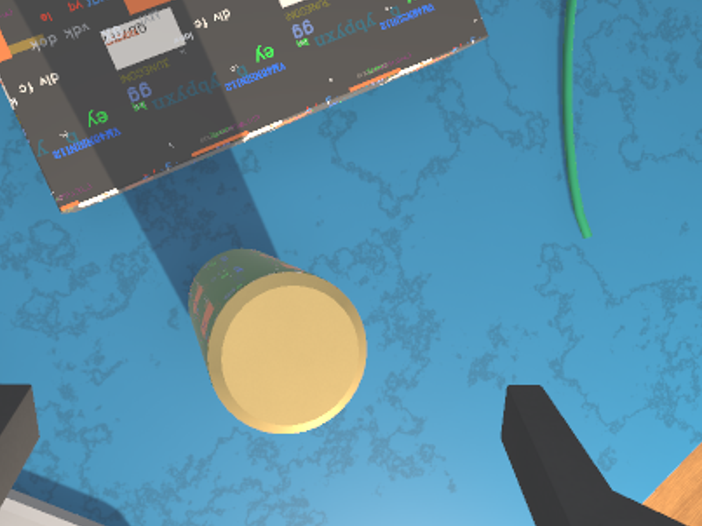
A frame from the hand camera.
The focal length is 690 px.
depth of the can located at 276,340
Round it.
Approximately 22 cm
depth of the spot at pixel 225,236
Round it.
Approximately 35 cm
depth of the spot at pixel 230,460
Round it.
Approximately 36 cm
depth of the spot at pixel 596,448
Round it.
Approximately 42 cm
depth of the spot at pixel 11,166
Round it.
Approximately 32 cm
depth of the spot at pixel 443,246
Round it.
Approximately 38 cm
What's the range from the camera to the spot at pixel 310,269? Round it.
Approximately 36 cm
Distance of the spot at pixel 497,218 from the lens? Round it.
Approximately 39 cm
